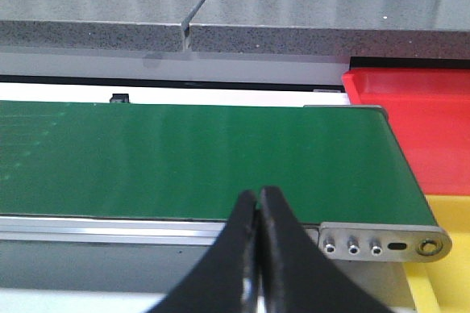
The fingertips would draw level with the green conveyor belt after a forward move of 174 mm.
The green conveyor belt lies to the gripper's left.
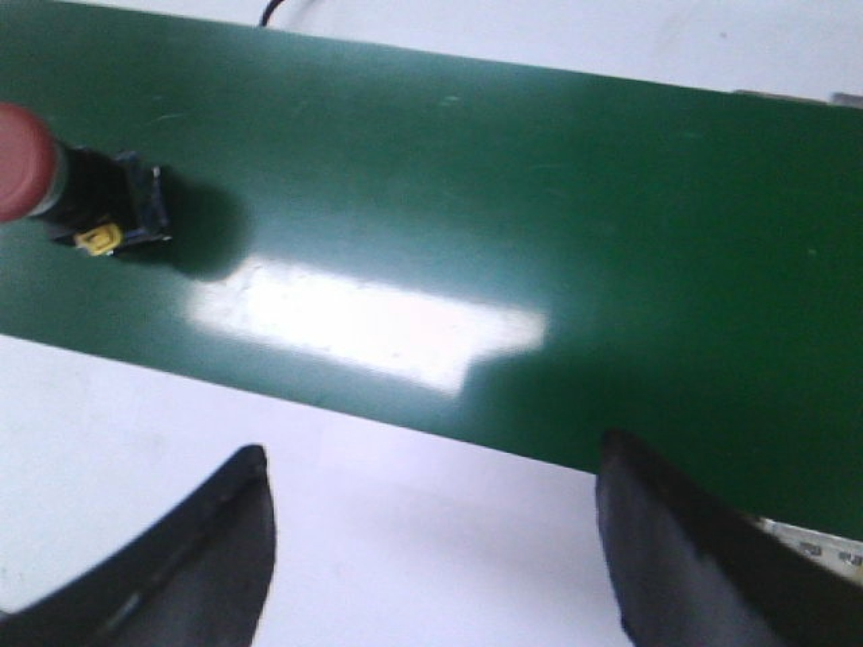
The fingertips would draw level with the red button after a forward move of 85 mm.
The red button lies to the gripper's left.
